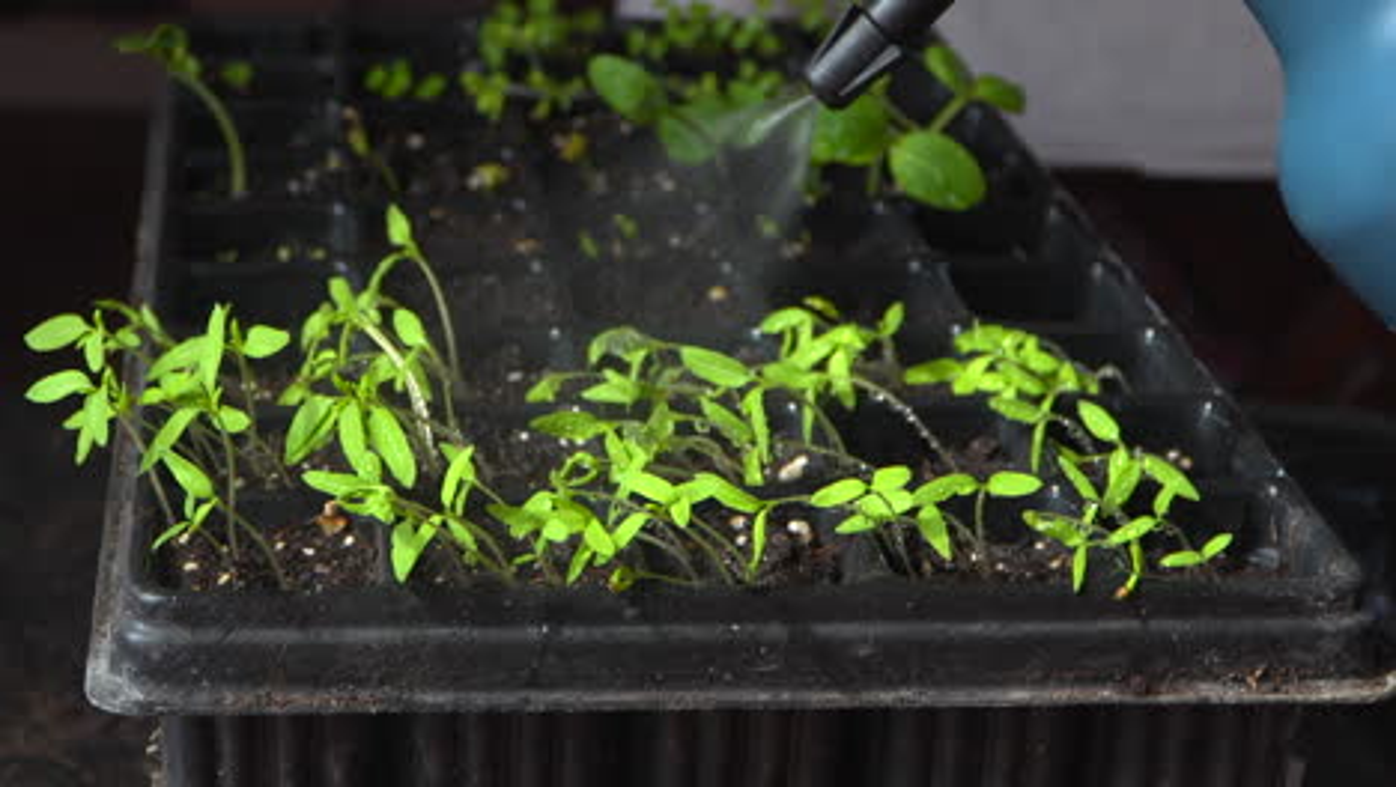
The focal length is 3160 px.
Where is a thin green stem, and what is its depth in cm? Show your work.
Position in the image: (222, 129)
Edge pixels: (189, 76), (246, 192)
Apparent span = sqrt((246 - 189)^2 + (192 - 76)^2) = 129 px
Real span: about 3.6 cm
Distance = focal length * real span / apparent span = 3160 * 3.6 / 129 = 88.2 cm
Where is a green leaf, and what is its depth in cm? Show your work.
Position in the image: (938, 171)
Edge pixels: (893, 144), (982, 198)
Apparent span = sqrt((982 - 893)^2 + (198 - 144)^2) = 104 px
Real span: about 2.8 cm
Distance = focal length * real span / apparent span = 3160 * 2.8 / 104 = 85.1 cm
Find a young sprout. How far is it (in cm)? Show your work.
Position in the image: (192, 81)
Edge pixels: (156, 28), (246, 192)
Apparent span = sqrt((246 - 156)^2 + (192 - 28)^2) = 187 px
Real span: about 5.3 cm
Distance = focal length * real span / apparent span = 3160 * 5.3 / 187 = 89.6 cm
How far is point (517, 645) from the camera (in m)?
0.655
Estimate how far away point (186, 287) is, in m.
0.798
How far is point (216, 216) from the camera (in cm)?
84.4
